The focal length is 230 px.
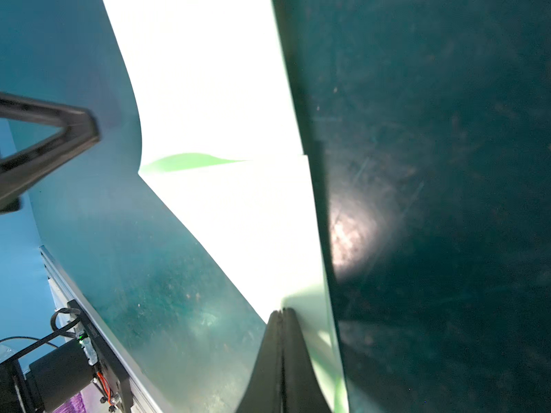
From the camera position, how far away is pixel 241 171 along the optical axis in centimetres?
9.0

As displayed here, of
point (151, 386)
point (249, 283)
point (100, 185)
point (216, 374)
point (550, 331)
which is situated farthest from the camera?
point (151, 386)

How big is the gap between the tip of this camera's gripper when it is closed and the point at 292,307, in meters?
0.011

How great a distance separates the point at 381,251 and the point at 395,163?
0.080 feet

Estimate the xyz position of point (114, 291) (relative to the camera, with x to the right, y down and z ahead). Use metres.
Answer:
(-0.164, 0.080, 0.243)

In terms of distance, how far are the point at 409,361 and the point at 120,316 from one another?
278 mm

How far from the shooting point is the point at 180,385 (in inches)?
7.61

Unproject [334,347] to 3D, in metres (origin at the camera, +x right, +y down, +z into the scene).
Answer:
(0.022, 0.048, 0.087)

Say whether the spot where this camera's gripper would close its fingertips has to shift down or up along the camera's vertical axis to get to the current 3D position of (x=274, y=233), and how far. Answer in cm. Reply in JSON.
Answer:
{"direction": "up", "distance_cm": 3.5}

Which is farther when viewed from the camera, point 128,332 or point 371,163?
point 128,332

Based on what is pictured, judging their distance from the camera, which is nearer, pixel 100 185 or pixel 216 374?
pixel 216 374

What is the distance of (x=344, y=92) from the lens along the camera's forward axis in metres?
0.063

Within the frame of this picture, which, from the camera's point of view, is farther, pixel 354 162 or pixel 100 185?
pixel 100 185

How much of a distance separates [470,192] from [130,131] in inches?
6.52

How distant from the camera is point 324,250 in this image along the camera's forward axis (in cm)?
8.0

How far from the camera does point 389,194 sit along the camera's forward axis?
0.063m

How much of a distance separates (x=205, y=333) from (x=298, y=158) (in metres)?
0.124

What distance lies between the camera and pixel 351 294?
78mm

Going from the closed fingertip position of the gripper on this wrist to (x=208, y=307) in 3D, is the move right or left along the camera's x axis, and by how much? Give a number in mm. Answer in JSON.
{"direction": "left", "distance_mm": 38}

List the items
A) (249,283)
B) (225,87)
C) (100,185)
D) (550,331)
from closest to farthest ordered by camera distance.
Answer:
(550,331), (225,87), (249,283), (100,185)

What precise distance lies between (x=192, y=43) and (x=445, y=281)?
0.109 metres

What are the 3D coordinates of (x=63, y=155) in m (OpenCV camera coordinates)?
(-0.111, -0.025, 0.120)

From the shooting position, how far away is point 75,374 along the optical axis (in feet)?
1.030

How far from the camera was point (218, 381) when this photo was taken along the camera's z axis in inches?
5.96

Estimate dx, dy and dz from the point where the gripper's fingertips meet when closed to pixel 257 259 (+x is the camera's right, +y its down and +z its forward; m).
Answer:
(-0.008, -0.024, 0.002)

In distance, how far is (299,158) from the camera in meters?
0.074

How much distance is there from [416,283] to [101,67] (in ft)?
0.647
